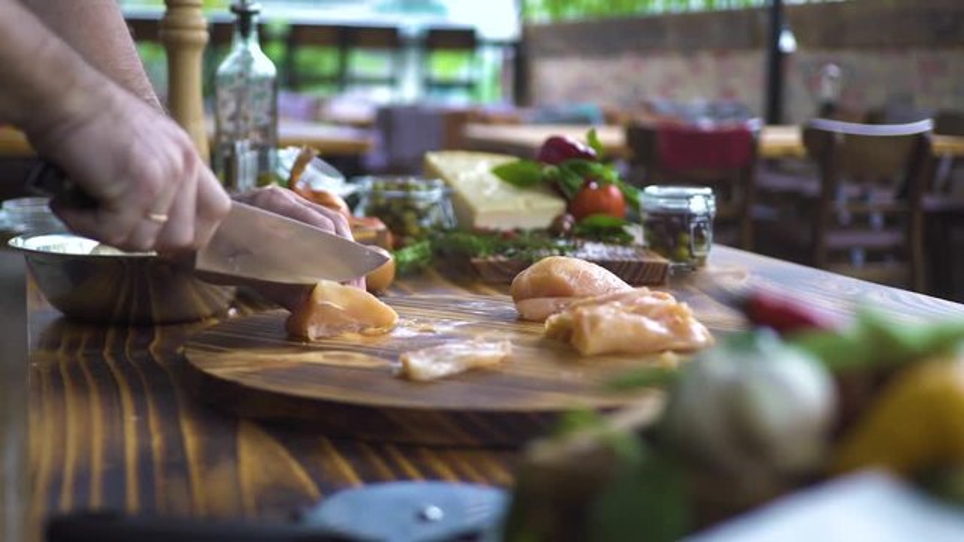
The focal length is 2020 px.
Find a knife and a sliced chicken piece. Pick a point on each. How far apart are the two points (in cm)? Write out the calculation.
Knife: pixel (250, 243), depth ≈ 147.1 cm
Sliced chicken piece: pixel (628, 324), depth ≈ 142.1 cm
Gap across the image ≈ 27.8 cm
Depth gap = 147.1 − 142.1 = 5.0 cm
Total distance = √(gap across the image² + depth gap²) = √(27.8² + 5.0²) = 28.2 cm
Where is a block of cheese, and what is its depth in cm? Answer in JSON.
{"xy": [491, 193], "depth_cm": 220.0}
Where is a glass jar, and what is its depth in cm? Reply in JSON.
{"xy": [407, 205], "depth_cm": 210.6}
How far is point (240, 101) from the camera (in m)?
2.09
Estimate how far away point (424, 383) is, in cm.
134.8
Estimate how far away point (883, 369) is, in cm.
100.8
